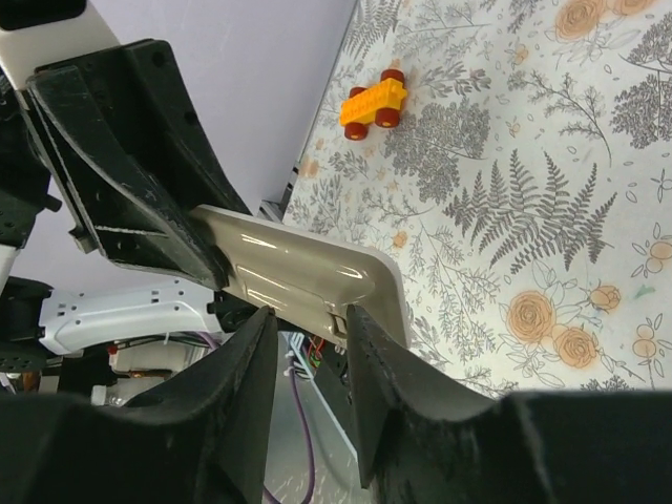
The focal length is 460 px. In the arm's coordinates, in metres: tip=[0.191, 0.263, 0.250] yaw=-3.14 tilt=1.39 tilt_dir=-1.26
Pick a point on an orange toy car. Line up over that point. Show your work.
Orange toy car: at (373, 104)
Where the gripper would land: (670, 356)
Error right in the picture ≈ -0.216 m
Error up in the picture ≈ 0.308 m
Picture right, in the arm's axes = (cos(yaw), sin(yaw)) = (cos(-3.14), sin(-3.14)) = (-1.000, -0.002)
Picture up, in the arm's axes = (-sin(yaw), cos(yaw)) = (0.002, -1.000)
Move = error right × picture right + error up × picture up = -0.216 × (-1.000, -0.002) + 0.308 × (0.002, -1.000) = (0.217, -0.308) m
New position = tip + move = (0.191, 0.263) + (0.217, -0.308) = (0.408, -0.045) m
Distance to move = √(0.217² + (-0.308)²) = 0.377 m
Already lined up (within 0.02 m)? 0.377 ≥ 0.02, so no
